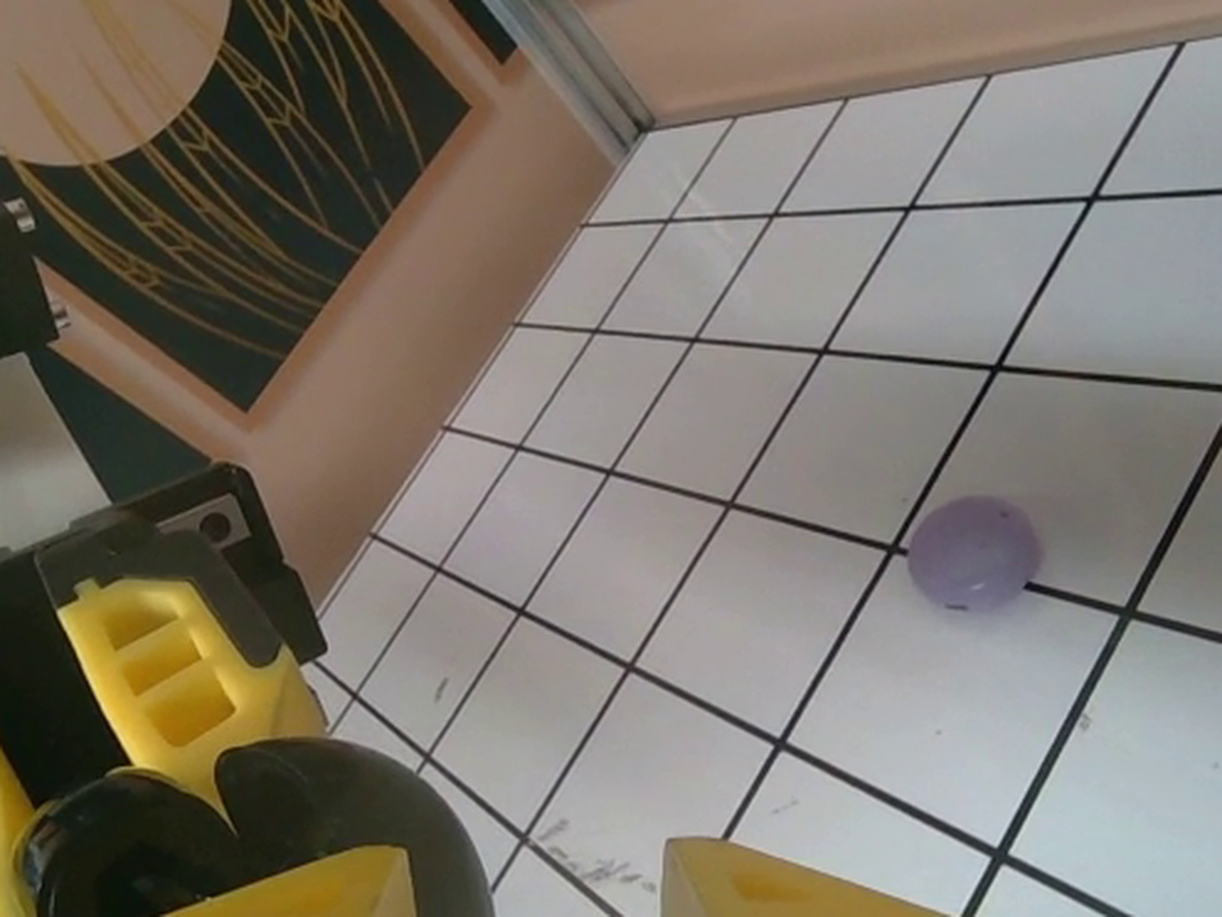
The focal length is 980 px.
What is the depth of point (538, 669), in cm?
54.1
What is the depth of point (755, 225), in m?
0.631
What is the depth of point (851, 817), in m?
0.379
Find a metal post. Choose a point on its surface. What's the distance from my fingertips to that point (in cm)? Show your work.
Where the fingertips would meet: pixel (535, 892), depth ~ 9.3 cm
Metal post: pixel (553, 30), depth ~ 78.5 cm
Ahead = object depth - fingertip depth = 78.5 - 9.3 = 69.2 cm
Right of the fingertips ~ 2.9 cm
Down from the fingertips ~ -44.1 cm
Straight-line distance = sqrt(ahead**2 + right**2 + down**2) = sqrt(69.2**2 + 2.9**2 + (-44.1)**2) = 82.1 cm
